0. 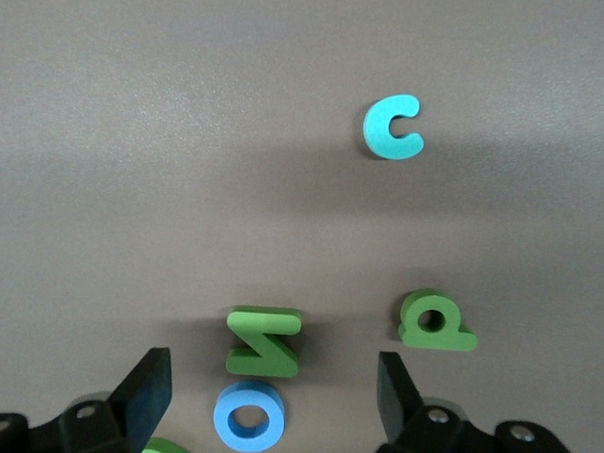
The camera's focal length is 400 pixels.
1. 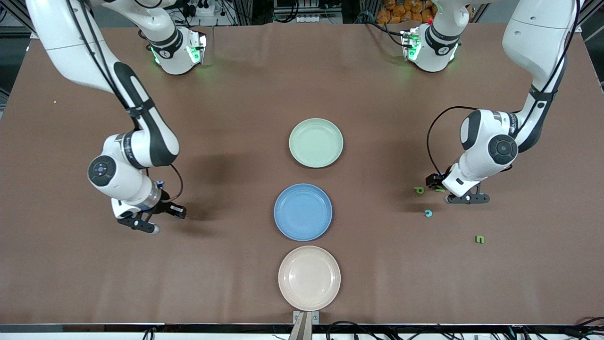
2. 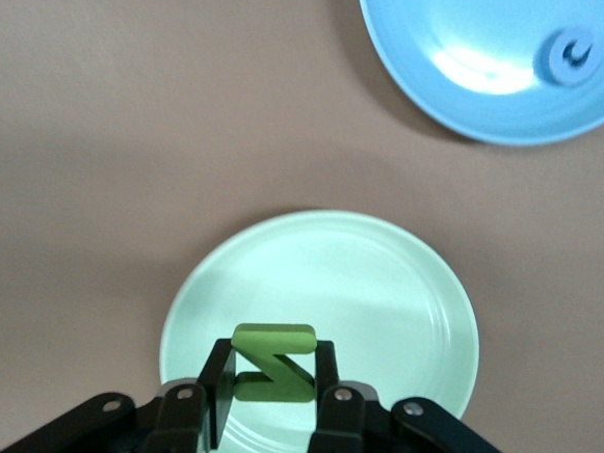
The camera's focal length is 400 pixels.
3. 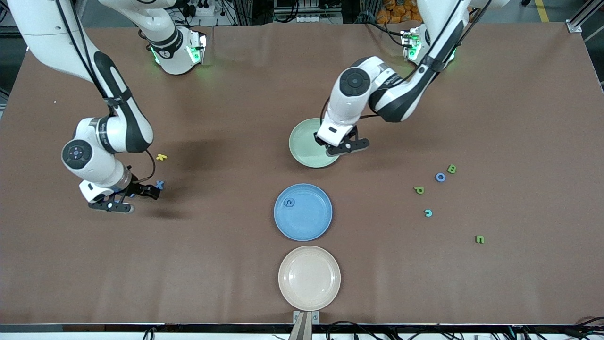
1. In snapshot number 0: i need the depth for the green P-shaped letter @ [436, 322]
About 17.9 cm
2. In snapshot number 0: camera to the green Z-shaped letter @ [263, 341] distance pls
About 17.5 cm
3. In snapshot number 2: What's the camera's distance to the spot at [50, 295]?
About 25.6 cm
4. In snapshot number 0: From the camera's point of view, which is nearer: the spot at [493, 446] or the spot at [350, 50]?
The spot at [493, 446]
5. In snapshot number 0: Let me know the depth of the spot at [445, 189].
About 16.9 cm
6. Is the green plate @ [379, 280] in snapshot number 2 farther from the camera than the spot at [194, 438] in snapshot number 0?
Yep
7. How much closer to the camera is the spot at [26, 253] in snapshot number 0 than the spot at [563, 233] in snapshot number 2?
9.5 cm
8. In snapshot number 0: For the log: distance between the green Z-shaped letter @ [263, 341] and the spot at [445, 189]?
About 10.1 cm
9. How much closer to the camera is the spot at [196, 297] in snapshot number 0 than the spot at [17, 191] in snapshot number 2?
6.3 cm
